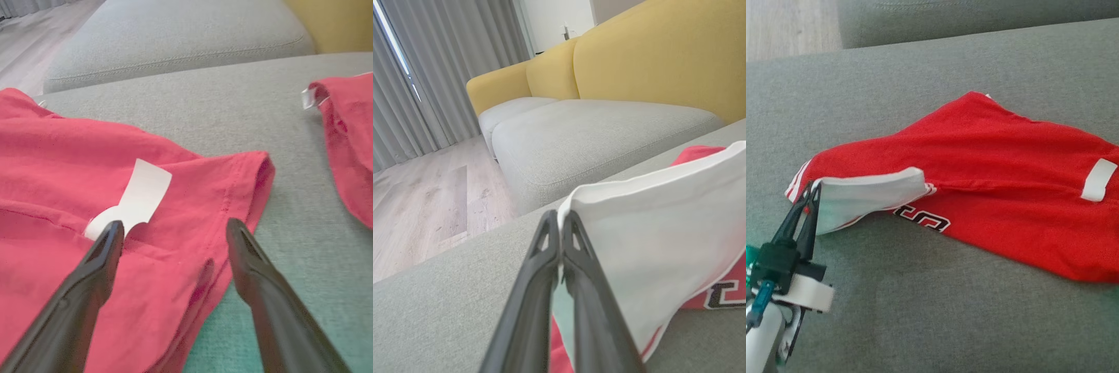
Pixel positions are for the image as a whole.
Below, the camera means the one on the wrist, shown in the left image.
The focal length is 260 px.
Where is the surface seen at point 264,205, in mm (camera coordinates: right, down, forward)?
(47, 12, 158)

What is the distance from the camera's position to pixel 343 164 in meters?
0.163

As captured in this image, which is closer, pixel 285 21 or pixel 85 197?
pixel 85 197

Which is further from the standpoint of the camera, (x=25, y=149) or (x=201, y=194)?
(x=25, y=149)

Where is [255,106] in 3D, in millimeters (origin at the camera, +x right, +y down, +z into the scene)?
(62, -73, 242)

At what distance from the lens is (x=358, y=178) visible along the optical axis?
154 mm

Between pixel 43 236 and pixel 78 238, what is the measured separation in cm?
2.5

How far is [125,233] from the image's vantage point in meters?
0.142

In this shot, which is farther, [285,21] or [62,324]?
[285,21]

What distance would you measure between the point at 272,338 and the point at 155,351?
0.060 m

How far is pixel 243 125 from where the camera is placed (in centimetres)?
22.1

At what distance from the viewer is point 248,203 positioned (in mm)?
151

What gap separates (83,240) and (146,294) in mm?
52

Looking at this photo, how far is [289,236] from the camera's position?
146 millimetres

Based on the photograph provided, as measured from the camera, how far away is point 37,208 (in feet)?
0.508

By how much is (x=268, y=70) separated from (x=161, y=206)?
232 millimetres

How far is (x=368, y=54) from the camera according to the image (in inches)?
12.97
